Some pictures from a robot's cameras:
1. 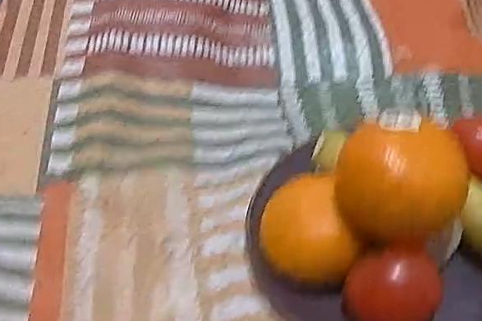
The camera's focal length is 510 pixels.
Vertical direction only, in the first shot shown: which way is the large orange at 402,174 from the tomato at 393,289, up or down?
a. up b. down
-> a.
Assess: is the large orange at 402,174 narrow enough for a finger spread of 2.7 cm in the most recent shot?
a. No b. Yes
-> a.
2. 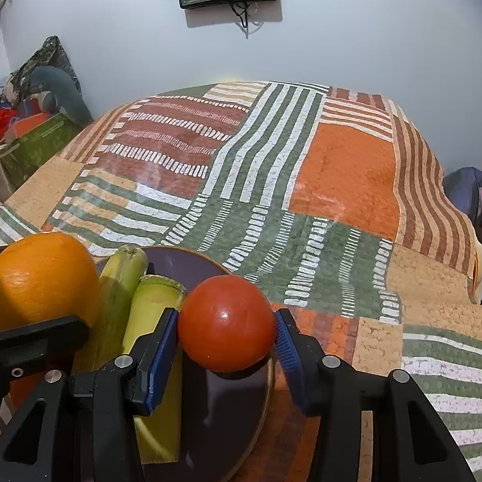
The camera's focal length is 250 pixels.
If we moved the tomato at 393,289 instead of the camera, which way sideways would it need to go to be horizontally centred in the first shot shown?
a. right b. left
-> b.
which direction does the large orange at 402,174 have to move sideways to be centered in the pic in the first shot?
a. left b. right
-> a.
